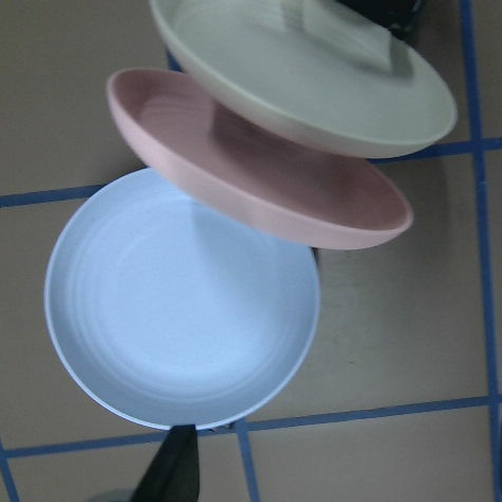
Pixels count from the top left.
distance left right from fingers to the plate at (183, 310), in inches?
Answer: 4.7 in to the left
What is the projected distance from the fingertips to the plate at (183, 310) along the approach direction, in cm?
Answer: 25.8 cm
